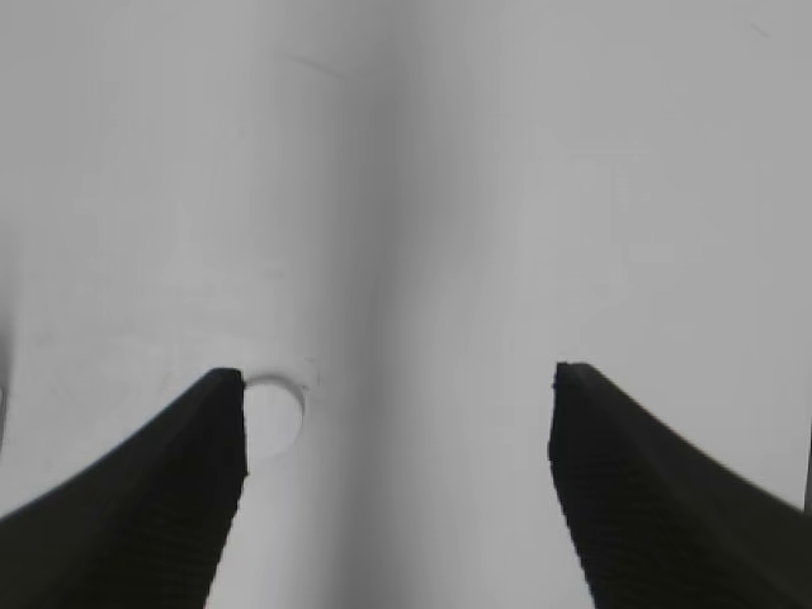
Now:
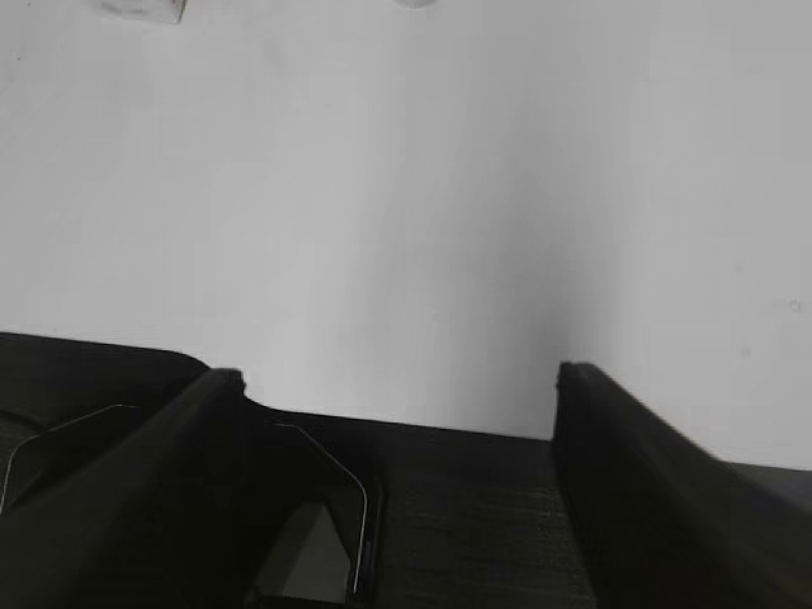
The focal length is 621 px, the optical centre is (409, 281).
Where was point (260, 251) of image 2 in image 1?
out of view
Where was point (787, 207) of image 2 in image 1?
out of view
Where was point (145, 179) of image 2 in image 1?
out of view
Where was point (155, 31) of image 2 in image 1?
out of view
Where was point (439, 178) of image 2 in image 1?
out of view
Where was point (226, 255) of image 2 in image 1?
out of view
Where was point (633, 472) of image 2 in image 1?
on the gripper
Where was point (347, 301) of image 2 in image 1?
out of view
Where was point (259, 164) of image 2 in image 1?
out of view
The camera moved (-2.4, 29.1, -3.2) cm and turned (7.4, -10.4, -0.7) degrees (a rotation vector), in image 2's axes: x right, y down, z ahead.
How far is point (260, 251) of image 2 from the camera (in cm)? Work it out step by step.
In image 1: out of view, so can't triangulate
Depth by eye ~ 33.9 cm
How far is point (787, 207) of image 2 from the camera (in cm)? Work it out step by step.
In image 1: out of view, so can't triangulate
Depth by eye ~ 33.4 cm
